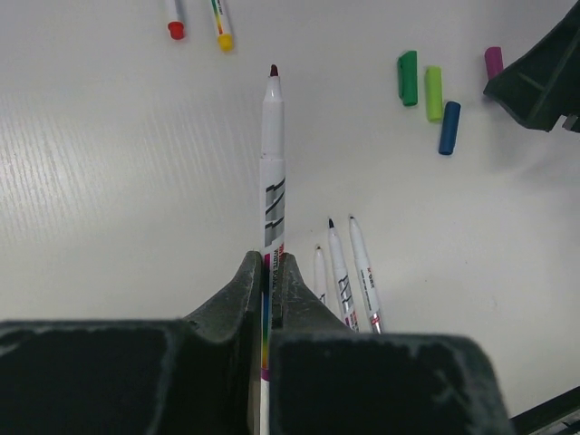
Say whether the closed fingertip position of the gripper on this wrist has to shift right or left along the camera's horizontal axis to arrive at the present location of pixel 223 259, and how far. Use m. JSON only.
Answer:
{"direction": "left", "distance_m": 0.046}

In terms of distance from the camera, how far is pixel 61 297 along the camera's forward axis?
217 millimetres

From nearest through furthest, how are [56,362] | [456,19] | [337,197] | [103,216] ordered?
[56,362]
[103,216]
[337,197]
[456,19]

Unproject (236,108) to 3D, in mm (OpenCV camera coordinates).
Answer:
(-37, -78, 249)

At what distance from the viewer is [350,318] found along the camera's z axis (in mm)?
257

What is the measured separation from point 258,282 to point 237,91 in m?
0.181

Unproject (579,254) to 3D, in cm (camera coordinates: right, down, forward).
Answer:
(26.0, 3.1, 31.4)

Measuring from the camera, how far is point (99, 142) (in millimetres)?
227

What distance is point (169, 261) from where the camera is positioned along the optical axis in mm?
233

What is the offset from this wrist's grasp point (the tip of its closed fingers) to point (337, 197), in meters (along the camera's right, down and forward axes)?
(0.035, -0.036, 0.114)

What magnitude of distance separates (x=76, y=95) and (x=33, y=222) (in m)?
0.085

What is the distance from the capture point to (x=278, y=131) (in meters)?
0.129

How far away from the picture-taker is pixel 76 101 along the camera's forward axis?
225 millimetres

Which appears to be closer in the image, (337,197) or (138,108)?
(138,108)

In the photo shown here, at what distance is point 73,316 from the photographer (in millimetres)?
218

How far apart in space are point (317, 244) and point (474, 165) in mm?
152

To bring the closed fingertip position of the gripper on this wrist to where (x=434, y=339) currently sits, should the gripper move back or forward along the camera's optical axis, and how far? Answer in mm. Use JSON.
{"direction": "back", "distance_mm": 116}

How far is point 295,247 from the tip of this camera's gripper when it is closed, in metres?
0.104

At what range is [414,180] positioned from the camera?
10.98 inches

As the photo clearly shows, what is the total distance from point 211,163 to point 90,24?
119 mm

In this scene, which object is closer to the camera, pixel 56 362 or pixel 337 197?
pixel 56 362

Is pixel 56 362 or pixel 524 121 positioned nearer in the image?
pixel 56 362

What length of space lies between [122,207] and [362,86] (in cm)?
19.5

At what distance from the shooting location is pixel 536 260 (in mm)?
303

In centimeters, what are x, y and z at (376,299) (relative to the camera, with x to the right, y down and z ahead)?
(6.5, 5.9, 26.4)

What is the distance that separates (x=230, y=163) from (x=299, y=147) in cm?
5.2

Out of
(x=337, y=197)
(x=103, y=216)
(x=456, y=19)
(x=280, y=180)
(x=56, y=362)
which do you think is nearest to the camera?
(x=56, y=362)
